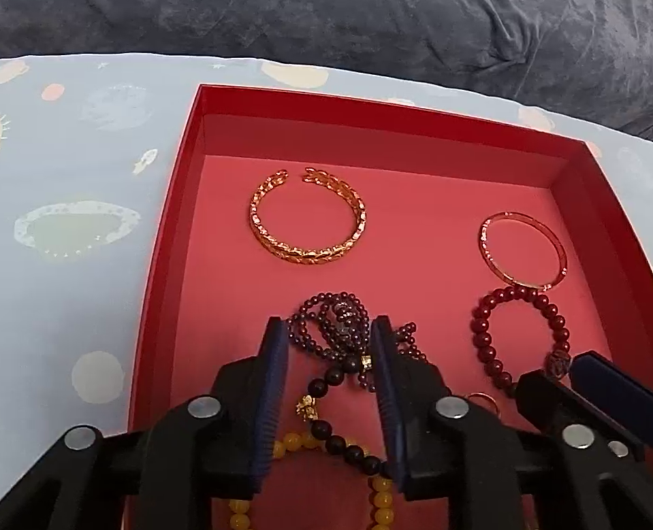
Operator: At what distance from the camera does the point at (199,200) appear in centimeters?
Robot: 21.0
Operator: Checking: how far is the point at (282,433) from my camera right now in centimeters?
Robot: 16.0
Operator: What is the distance between the camera and the point at (342,103) in centimeters?
Robot: 20.2
Operator: How far does the point at (648,379) lie from the point of view of this shot in centimeters?
Robot: 17.2
